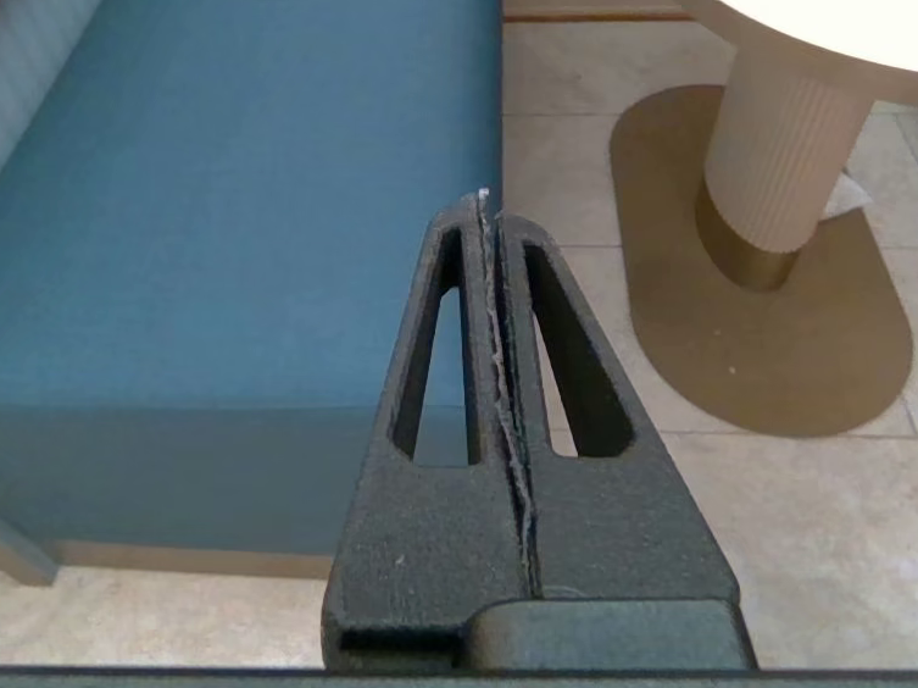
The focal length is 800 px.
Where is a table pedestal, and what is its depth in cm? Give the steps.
Pixel: (774, 332)
Opposite edges: (730, 81), (789, 434)
Span in the image = sqrt((789 - 730)**2 + (434 - 81)**2) = 358 px
Real span ~ 46.3 cm
Depth = focal length * real span / span in the image = 800 * 46.3 / 358 = 103.5 cm
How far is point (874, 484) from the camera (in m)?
0.964
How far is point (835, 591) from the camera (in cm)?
88.6
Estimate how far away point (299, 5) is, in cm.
91.4
